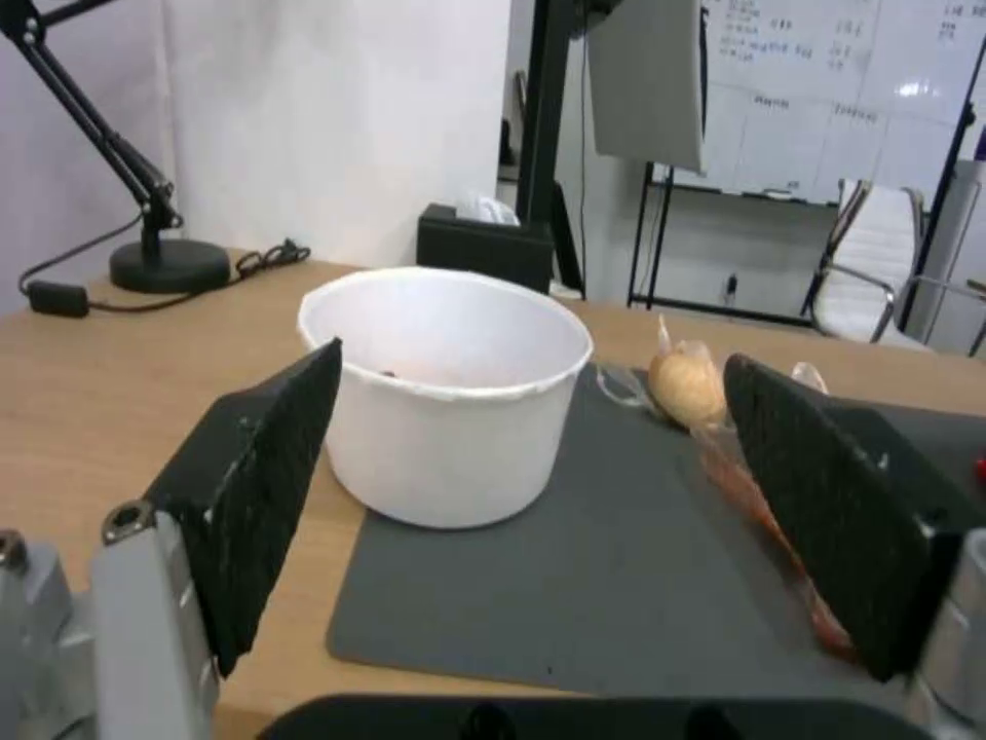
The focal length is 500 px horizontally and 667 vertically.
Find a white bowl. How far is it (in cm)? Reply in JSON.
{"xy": [446, 400], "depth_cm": 29.6}
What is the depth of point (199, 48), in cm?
77.7
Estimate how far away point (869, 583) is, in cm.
8.2
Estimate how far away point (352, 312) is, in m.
0.45
